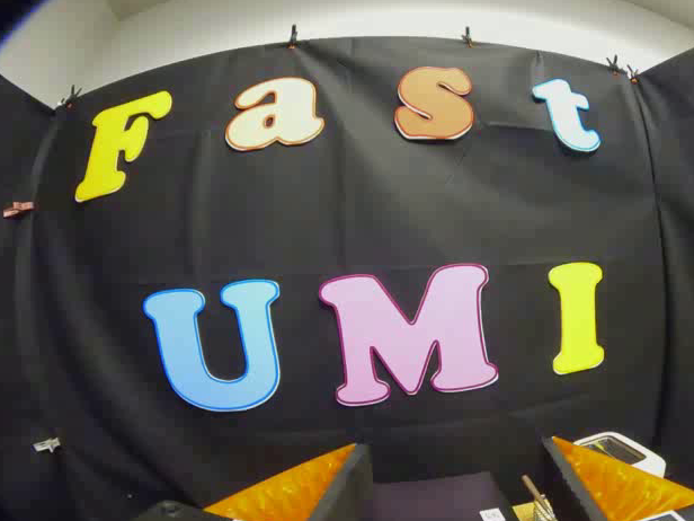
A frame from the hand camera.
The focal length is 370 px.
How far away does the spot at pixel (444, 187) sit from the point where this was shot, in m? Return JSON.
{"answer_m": 0.863}
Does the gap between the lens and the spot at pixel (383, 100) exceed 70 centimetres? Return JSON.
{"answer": true}
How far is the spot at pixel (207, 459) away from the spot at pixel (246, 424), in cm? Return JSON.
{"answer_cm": 16.4}
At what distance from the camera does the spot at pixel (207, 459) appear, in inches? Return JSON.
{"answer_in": 28.1}
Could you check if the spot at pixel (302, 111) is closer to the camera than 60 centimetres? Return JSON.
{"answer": false}
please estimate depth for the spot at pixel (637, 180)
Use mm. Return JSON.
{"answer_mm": 886}
